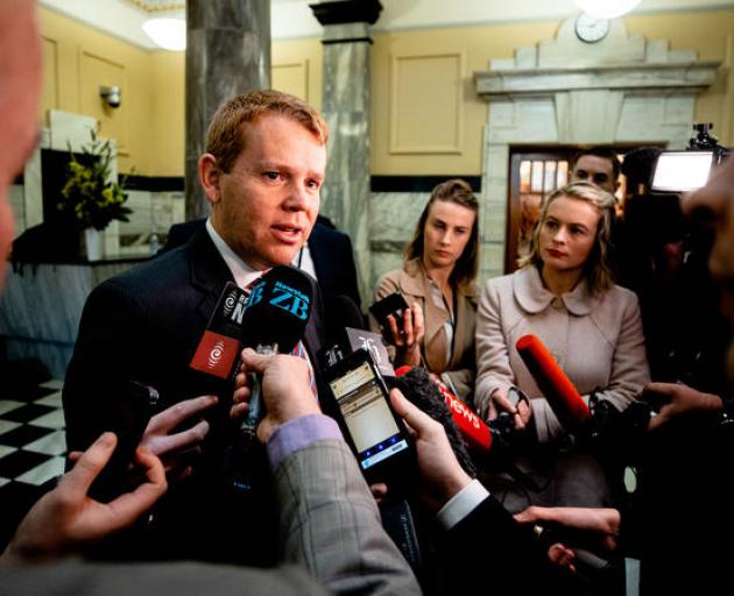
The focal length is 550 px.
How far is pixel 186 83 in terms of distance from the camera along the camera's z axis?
3.53 m

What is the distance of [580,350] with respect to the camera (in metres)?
1.85

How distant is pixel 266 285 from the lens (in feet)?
2.96

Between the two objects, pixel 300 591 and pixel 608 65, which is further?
pixel 608 65

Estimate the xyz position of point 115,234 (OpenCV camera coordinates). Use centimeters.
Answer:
(-303, -77, 670)

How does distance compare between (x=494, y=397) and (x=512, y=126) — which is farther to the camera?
(x=512, y=126)

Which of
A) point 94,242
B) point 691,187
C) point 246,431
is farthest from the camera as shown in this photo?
point 94,242

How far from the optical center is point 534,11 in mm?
5605

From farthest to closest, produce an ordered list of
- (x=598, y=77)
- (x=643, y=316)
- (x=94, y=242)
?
(x=598, y=77) > (x=94, y=242) > (x=643, y=316)

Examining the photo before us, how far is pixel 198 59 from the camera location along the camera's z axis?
342 cm

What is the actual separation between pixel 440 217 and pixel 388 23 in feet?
14.7

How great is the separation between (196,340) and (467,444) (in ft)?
2.13

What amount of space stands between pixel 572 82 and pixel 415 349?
4875 millimetres

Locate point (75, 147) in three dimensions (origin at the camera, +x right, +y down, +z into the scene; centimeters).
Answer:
(-317, -164, 601)

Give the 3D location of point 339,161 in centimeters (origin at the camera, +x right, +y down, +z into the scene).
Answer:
(-30, -148, 598)

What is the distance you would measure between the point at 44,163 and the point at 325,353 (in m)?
5.83

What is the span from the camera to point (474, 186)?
19.6ft

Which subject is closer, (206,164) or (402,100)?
(206,164)

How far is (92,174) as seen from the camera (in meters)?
4.80

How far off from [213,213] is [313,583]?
3.63 ft

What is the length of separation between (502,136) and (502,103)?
348mm

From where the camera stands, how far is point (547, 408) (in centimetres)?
169

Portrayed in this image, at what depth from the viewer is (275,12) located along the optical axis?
249 inches
